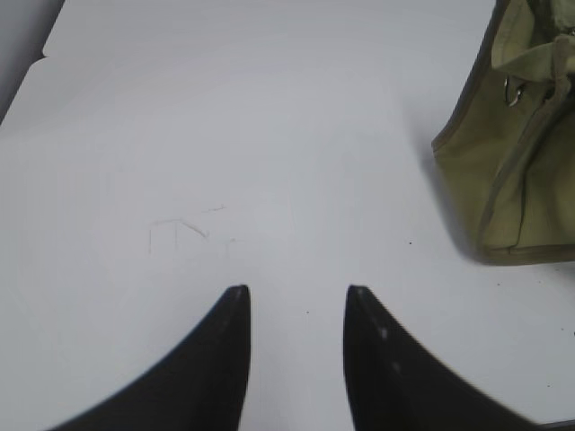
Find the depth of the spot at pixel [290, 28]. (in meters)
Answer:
0.725 meters.
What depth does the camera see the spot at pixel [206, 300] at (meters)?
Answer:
0.395 meters.
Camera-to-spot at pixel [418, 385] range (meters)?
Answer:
0.073 meters.
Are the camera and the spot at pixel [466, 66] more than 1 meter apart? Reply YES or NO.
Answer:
NO.
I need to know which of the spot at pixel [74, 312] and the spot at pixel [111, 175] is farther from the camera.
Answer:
The spot at pixel [111, 175].
